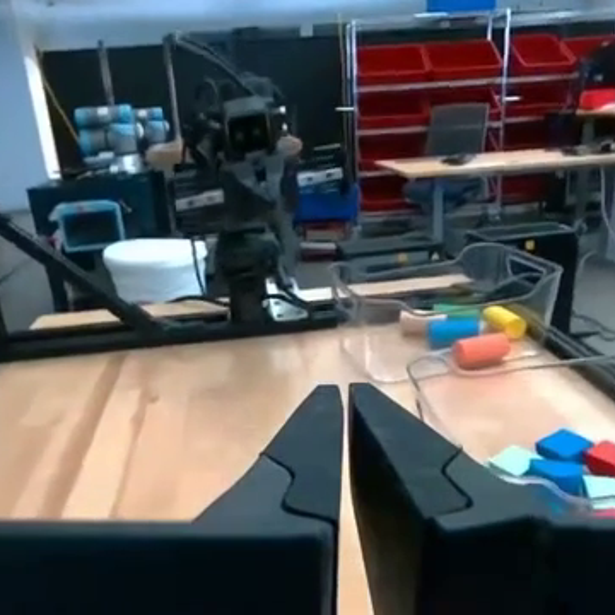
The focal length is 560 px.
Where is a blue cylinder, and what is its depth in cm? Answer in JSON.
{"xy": [450, 330], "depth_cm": 70.2}
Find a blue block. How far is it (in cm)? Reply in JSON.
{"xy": [564, 445], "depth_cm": 46.3}
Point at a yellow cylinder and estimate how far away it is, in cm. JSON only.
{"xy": [499, 316], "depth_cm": 72.9}
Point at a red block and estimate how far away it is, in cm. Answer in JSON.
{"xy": [614, 460], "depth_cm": 43.9}
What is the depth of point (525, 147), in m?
4.036
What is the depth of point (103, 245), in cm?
253.2
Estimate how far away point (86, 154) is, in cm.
259.0
